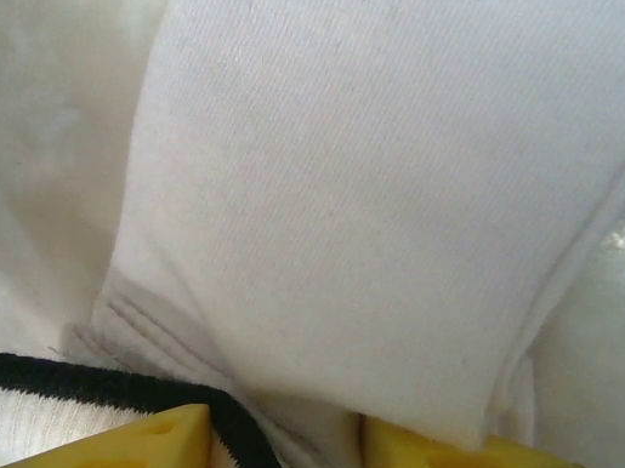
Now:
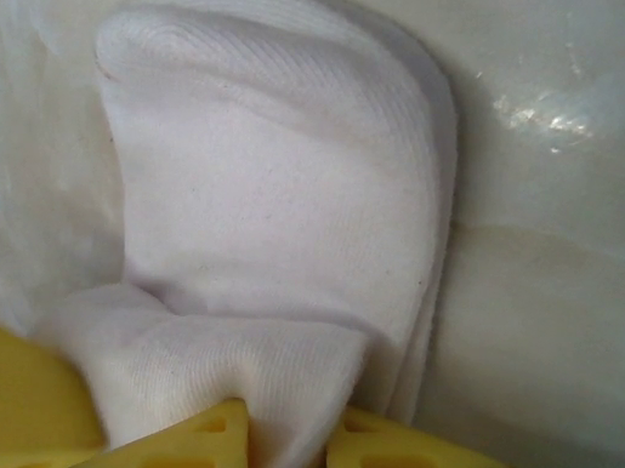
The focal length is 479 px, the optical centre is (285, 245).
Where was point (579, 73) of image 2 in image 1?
out of view
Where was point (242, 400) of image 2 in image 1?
moved
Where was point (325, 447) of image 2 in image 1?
on the gripper
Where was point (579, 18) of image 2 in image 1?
out of view
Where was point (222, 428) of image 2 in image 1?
on the gripper
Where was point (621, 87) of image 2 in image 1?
out of view
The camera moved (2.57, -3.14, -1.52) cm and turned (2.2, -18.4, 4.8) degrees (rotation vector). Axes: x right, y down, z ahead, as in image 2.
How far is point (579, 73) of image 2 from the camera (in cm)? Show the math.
Match in image 1: out of view, so can't triangulate
Estimated depth ≈ 6.3 cm
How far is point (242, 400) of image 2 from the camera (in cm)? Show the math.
Match in image 1: it moved, so can't triangulate
Estimated depth ≈ 8.8 cm
